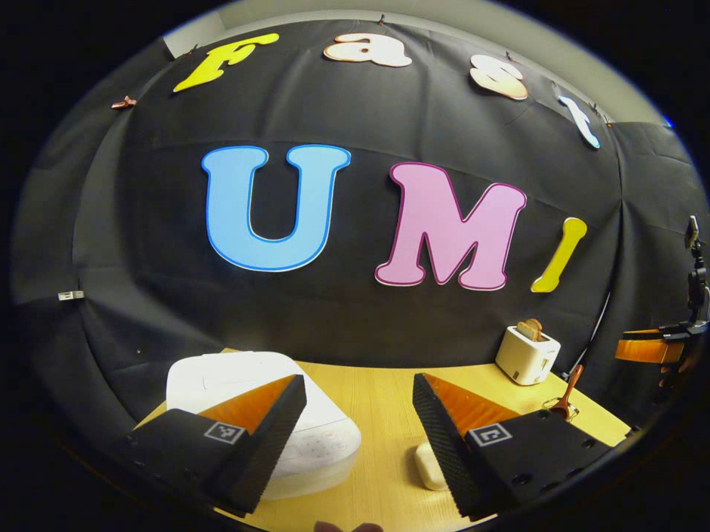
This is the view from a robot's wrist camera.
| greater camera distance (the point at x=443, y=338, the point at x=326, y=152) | the point at x=443, y=338 |
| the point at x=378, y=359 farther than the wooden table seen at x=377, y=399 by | 9.8 centimetres |
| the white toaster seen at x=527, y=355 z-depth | 50.3 centimetres |
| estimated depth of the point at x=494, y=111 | 41.2 centimetres |
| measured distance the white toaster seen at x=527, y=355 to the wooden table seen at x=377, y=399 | 45.4 centimetres |
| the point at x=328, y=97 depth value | 41.2 centimetres |
